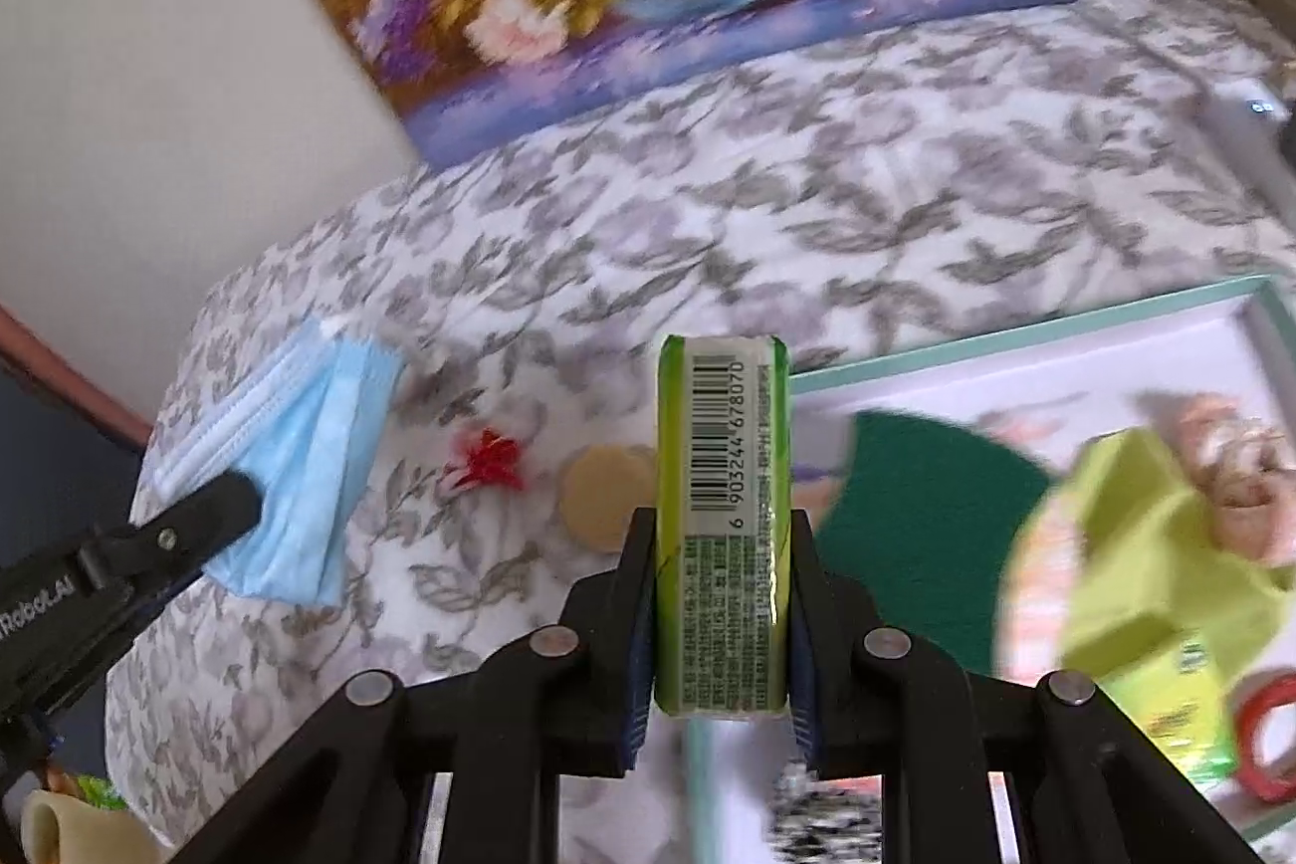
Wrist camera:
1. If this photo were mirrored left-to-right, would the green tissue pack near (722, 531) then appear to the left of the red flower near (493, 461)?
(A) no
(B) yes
(B)
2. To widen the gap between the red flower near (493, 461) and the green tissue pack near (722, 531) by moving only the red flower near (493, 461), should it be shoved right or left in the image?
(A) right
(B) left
(B)
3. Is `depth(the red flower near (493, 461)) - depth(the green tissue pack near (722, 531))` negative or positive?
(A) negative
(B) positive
(B)
